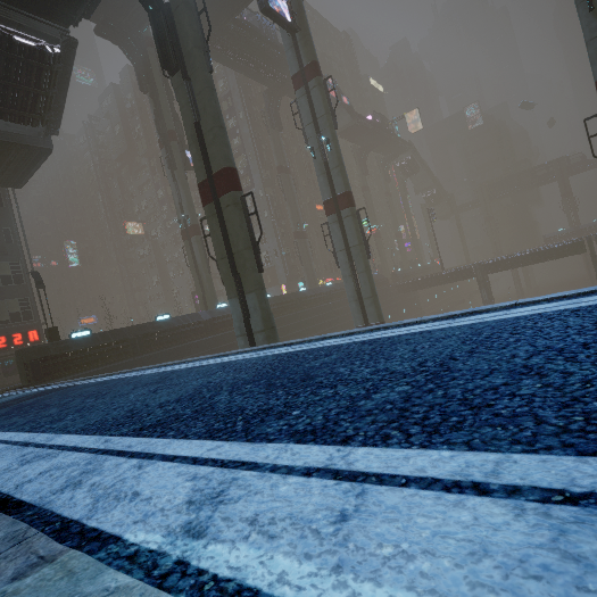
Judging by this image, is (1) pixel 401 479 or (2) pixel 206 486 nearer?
(1) pixel 401 479

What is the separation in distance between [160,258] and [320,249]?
31009mm

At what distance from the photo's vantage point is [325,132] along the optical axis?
2436 cm

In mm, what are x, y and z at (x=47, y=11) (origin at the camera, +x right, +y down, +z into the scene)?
(-11940, -13681, 17872)

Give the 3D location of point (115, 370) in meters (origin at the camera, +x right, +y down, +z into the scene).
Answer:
(-11.36, 4.46, 23.34)

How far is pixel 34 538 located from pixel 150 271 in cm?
7544

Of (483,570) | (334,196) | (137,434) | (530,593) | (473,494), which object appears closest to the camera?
(530,593)

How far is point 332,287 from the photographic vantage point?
1798 inches

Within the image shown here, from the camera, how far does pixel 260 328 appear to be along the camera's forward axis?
15.8 m

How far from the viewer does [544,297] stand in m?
4.10

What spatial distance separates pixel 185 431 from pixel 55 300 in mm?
85623

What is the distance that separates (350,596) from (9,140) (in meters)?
28.3

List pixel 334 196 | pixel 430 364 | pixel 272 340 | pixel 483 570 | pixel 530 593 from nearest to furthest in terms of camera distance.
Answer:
pixel 530 593 → pixel 483 570 → pixel 430 364 → pixel 272 340 → pixel 334 196

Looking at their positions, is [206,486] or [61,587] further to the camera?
[206,486]

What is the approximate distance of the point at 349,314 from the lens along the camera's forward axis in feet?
151

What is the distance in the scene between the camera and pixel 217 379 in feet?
14.8

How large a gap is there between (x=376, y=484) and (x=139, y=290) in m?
81.6

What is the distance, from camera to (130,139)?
71145 mm

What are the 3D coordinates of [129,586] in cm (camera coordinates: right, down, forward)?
(-46, 78, 102)

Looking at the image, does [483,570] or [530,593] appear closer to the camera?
[530,593]

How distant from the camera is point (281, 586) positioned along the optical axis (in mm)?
933

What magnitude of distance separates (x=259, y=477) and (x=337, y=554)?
0.62 metres

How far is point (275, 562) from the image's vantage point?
102cm
